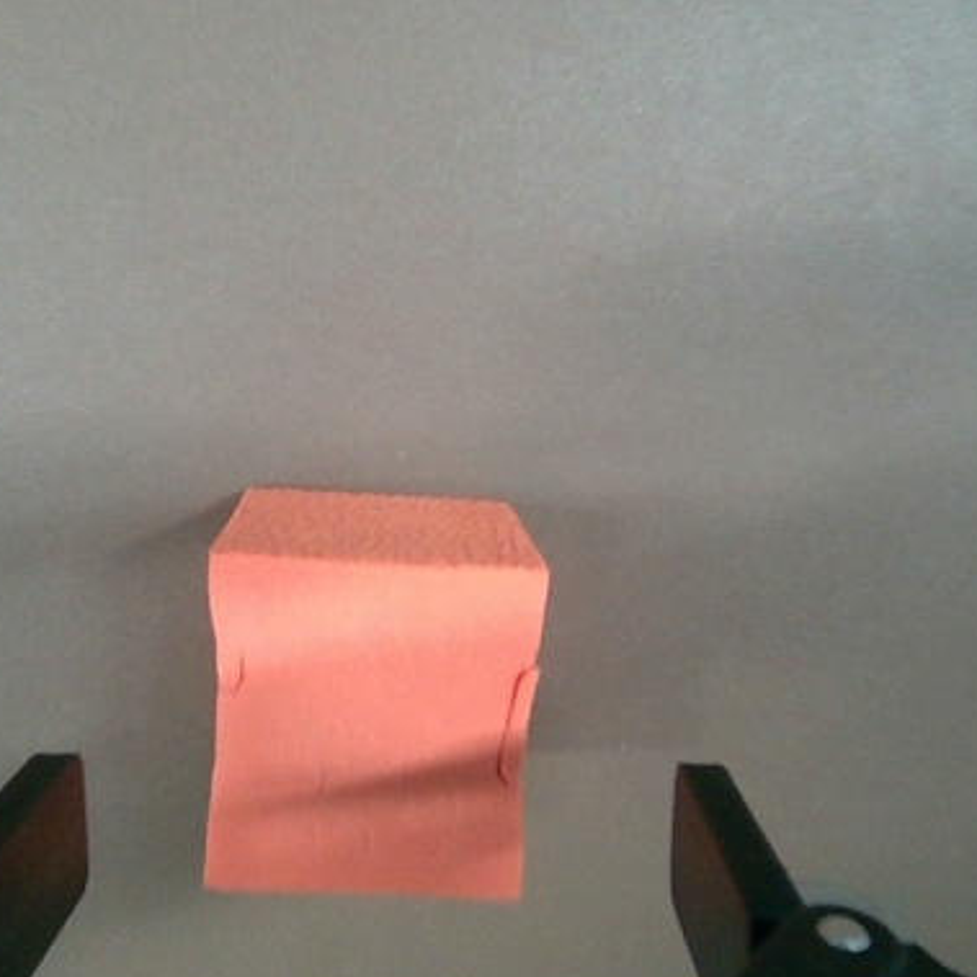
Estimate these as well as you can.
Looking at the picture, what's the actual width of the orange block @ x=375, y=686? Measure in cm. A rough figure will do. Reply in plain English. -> The span of the orange block @ x=375, y=686 from edge to edge is 5 cm.
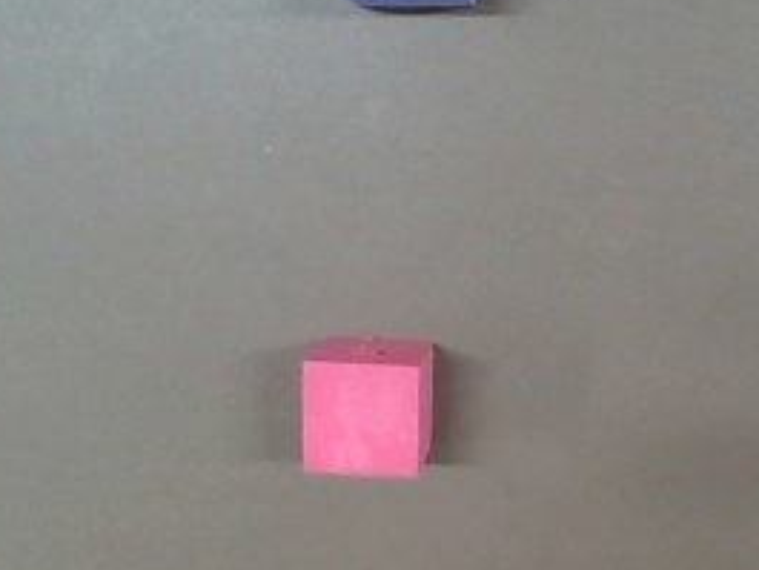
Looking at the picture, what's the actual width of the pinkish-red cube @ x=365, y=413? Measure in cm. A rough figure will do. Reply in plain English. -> The span of the pinkish-red cube @ x=365, y=413 from edge to edge is 7 cm.
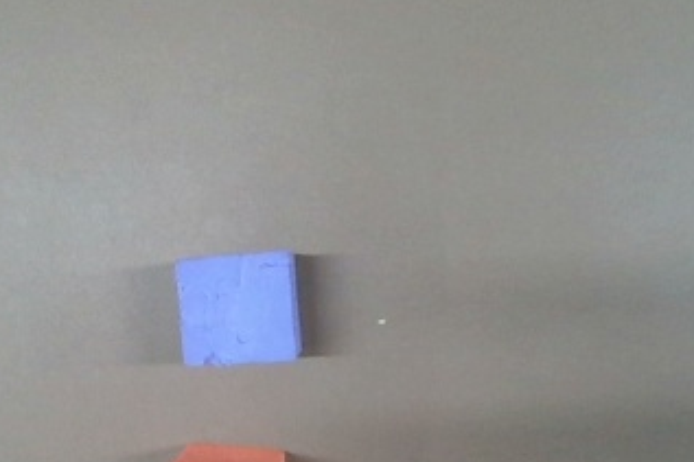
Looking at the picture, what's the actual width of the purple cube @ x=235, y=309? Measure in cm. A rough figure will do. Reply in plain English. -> The span of the purple cube @ x=235, y=309 from edge to edge is 7 cm.
